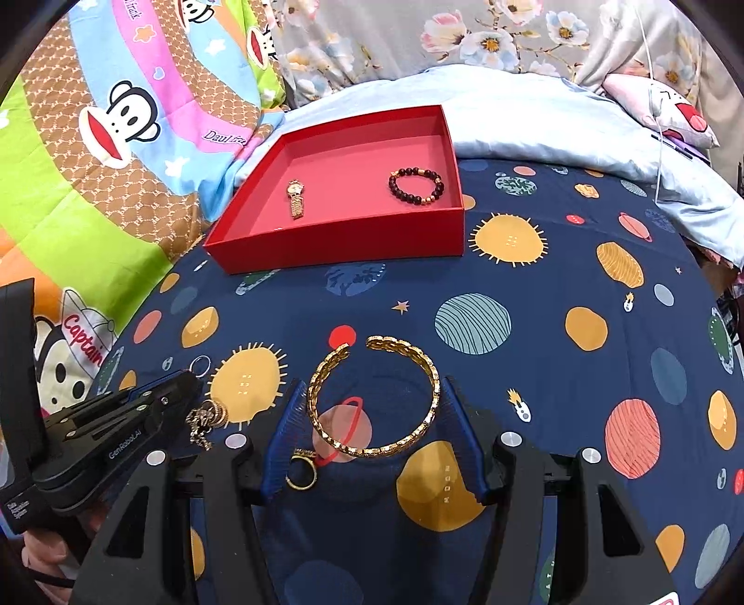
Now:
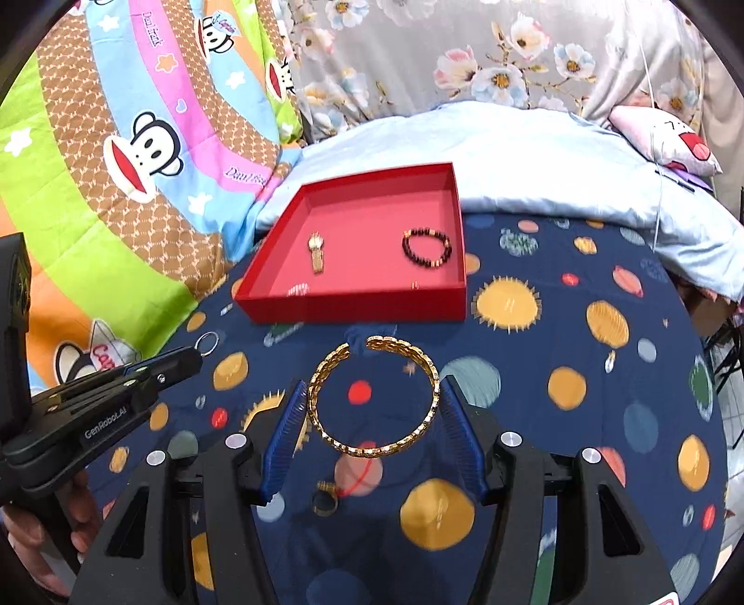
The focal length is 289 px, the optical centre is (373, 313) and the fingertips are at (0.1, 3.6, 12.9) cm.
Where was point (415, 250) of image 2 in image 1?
[403, 188]
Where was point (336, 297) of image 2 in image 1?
[317, 231]
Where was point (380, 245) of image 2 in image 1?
[365, 185]
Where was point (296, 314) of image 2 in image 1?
[273, 261]
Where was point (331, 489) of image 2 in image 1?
[309, 456]
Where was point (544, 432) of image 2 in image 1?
[566, 378]
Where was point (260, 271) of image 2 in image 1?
[235, 217]
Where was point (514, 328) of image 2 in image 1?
[519, 262]
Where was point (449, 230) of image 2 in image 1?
[440, 168]
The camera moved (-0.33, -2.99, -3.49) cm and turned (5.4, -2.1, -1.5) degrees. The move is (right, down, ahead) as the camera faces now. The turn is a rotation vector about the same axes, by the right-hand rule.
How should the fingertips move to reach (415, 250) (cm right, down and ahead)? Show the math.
In image 1: (403, 188)
Lens distortion: too large to triangulate
Estimated depth ~ 33.0 cm
Right of the camera ~ 4.8 cm
Down from the camera ~ -7.4 cm
From the fingertips = (right, down, depth) - fingertips = (4.8, -7.4, 33.0) - (0.1, 3.6, 12.9) = (4.7, -11.0, 20.1) cm
Is that point where the fingertips would close? no
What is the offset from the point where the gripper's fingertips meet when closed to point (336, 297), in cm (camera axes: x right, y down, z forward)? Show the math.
In image 1: (317, 231)
Lens distortion: too large to triangulate
Estimated depth ~ 25.4 cm
Right of the camera = (x - centre x) * depth / focal length = (336 - 373) * 25.4 / 289 = -3.3 cm
Down from the camera = (y - centre y) * depth / focal length = (297 - 313) * 25.4 / 289 = -1.4 cm
From the fingertips = (right, down, depth) - fingertips = (-3.3, -1.4, 25.4) - (0.1, 3.6, 12.9) = (-3.4, -5.0, 12.5) cm
Is that point where the fingertips would close? no
